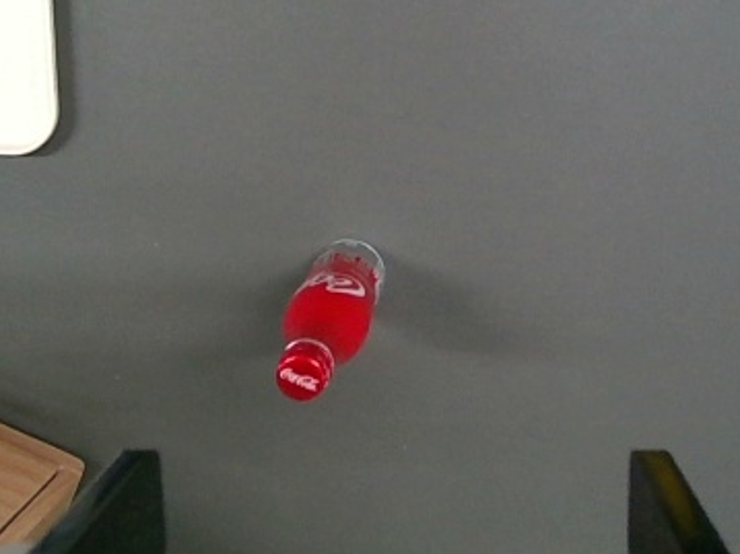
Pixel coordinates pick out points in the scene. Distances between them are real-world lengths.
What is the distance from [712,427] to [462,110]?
12.68 inches

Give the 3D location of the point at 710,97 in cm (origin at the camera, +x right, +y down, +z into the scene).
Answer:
(24.7, -13.0, 54.8)

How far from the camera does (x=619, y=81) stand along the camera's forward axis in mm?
550

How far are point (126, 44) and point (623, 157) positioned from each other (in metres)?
0.37

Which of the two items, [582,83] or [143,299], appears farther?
[143,299]

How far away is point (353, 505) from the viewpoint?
0.67m

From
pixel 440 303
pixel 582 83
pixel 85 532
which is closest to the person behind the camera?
pixel 85 532

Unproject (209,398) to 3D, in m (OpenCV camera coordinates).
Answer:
(-0.125, 0.094, 0.652)

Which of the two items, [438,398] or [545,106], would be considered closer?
[545,106]

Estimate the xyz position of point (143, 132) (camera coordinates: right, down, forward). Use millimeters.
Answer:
(-166, -107, 592)

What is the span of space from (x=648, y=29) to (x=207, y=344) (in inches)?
16.06

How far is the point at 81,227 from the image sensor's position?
0.62 m

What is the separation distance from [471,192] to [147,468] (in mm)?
464

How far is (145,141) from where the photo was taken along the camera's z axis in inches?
23.37

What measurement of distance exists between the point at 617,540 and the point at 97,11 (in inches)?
22.72

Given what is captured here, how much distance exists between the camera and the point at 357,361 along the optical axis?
0.63 m

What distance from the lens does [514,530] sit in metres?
0.67

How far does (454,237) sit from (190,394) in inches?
9.60

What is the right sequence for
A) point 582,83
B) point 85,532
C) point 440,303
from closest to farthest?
point 85,532, point 582,83, point 440,303

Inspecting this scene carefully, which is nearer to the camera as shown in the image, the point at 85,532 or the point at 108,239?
the point at 85,532

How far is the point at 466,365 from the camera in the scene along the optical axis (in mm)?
626

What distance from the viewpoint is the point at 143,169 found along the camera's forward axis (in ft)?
1.97

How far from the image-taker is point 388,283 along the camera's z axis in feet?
2.00
